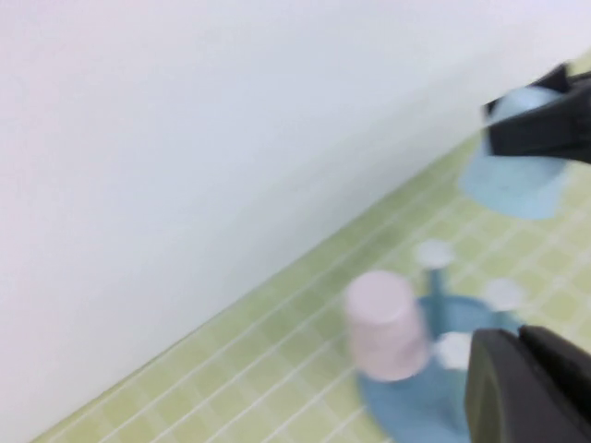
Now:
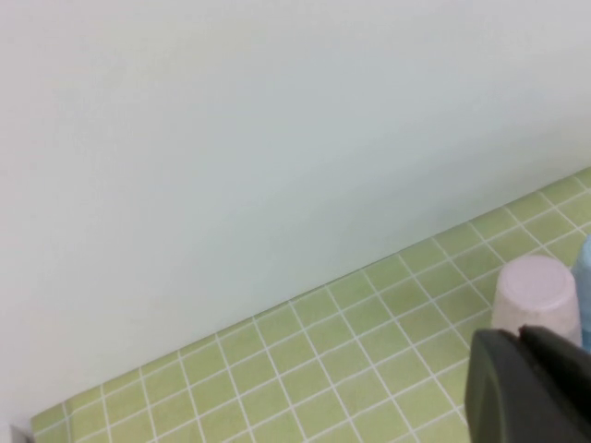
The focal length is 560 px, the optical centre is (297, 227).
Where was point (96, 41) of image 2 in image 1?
out of view
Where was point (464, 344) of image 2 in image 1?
[340, 361]
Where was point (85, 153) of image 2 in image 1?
out of view
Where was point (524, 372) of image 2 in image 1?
on the gripper
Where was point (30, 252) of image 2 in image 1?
out of view
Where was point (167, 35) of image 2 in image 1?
out of view
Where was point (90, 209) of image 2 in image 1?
out of view
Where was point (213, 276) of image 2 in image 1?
[76, 342]
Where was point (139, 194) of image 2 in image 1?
out of view
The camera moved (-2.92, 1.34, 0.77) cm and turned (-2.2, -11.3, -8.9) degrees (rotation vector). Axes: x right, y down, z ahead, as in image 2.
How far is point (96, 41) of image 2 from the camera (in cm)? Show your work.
Match in image 1: out of view, so can't triangulate
Estimated depth ~ 37.6 cm
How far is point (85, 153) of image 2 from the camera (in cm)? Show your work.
Match in image 1: out of view, so can't triangulate
Estimated depth ~ 42.6 cm
